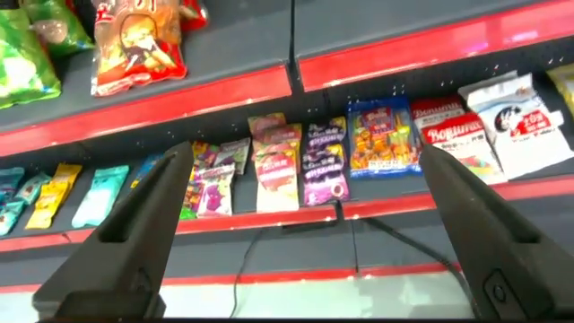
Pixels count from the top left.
Could you estimate how far the surface at (226, 222) is from the camera, in inches? -> 30.7 inches.
Tell me the distance from the camera to the surface at (38, 193). (in inches) -> 38.9 inches.
From where the camera stands, is the surface at (30, 65) or the surface at (71, 167) closer? -> The surface at (30, 65).
The surface at (359, 175) or the surface at (247, 187), which one's closer? -> The surface at (359, 175).
What distance separates the surface at (426, 249) from the camera, in inches? -> 37.1 inches.
